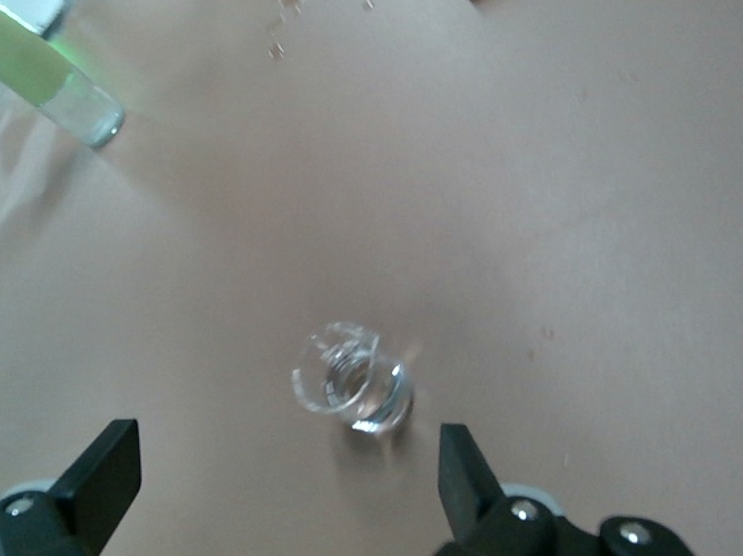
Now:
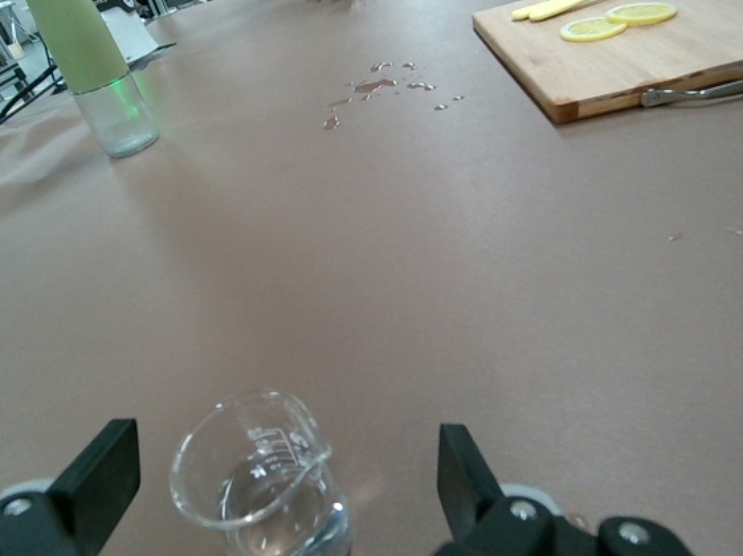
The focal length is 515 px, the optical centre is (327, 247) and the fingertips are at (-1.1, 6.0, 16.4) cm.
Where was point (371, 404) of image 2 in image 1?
[396, 298]
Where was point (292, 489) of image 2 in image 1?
[370, 370]
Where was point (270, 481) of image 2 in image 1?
[349, 370]
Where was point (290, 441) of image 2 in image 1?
[347, 347]
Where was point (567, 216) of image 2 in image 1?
[501, 98]
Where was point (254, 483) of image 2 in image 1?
[340, 375]
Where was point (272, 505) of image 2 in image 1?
[364, 385]
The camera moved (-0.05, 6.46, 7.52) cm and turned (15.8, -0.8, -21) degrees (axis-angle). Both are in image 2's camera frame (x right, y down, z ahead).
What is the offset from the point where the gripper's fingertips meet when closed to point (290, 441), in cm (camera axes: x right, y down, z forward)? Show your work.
Same point in image 1: (347, 347)
Lens distortion: small
Without the rotation = (347, 347) rotated by (-15.8, 0.8, 21) degrees = (288, 506)
Shift in y = 506 - 441 = 65 px
Pixels from centre = 506 - 247 = 259 px
Depth = (focal length × move down - pixels from centre × move ahead) / shift = (515 × 6.46 - 259 × 7.52) / 65 = (3326.9 - 1947.68) / 65 = 1379.22 / 65 = 21.2 cm
Right of the camera = (x - centre x) × depth / focal length = (290 - 327) × 21.2 / 515 = -1.5 cm
Down from the camera = (y - centre y) × depth / focal length = (441 - 247) × 21.2 / 515 = 8.0 cm
From the fingertips = (right, down, depth) - fingertips = (-1.5, 8.0, 21.2) - (-1.1, 6.0, 16.4) = (-0.4, 2.0, 4.8) cm
Is that point where the fingertips would close? no
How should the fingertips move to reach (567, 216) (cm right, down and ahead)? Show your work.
Same point in image 1: (501, 98)
Lens distortion: small
Without the rotation = (501, 98) rotated by (-15.8, 0.8, 21) degrees = (520, 312)
Shift in y = 312 - 216 = 96 px
Pixels from centre = 312 - 247 = 65 px
Depth = (focal length × move down - pixels from centre × move ahead) / shift = (515 × 6.46 - 65 × 7.52) / 96 = (3326.9 - 488.8) / 96 = 2838.1 / 96 = 29.6 cm
Right of the camera = (x - centre x) × depth / focal length = (567 - 327) × 29.6 / 515 = 13.8 cm
Down from the camera = (y - centre y) × depth / focal length = (216 - 247) × 29.6 / 515 = -1.8 cm
From the fingertips = (right, down, depth) - fingertips = (13.8, -1.8, 29.6) - (-1.1, 6.0, 16.4) = (14.9, -7.8, 13.2) cm
Is that point where the fingertips would close? no
